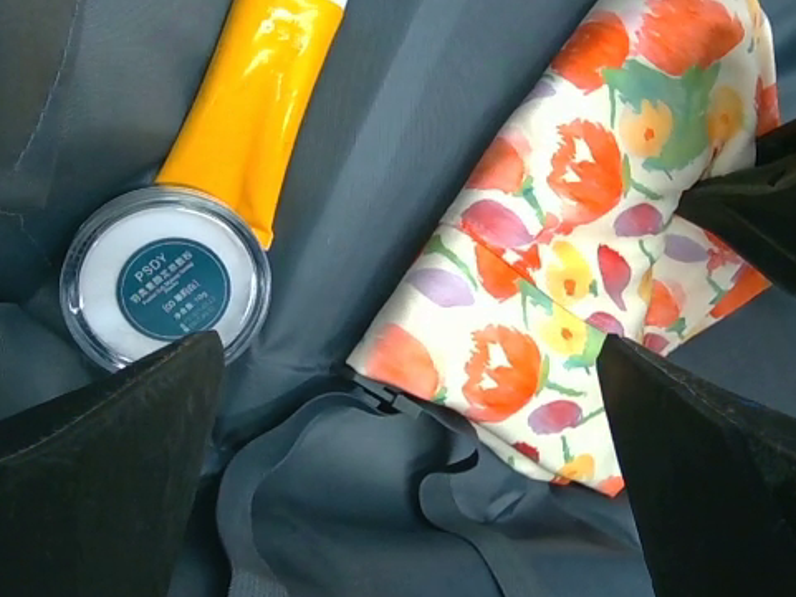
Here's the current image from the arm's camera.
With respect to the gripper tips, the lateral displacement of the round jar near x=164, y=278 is 79 mm to the left.
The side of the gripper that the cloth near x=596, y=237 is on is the right.
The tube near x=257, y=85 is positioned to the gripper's left.
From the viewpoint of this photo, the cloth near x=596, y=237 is 286 mm away.
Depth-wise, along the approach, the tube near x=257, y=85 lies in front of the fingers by 106 mm.
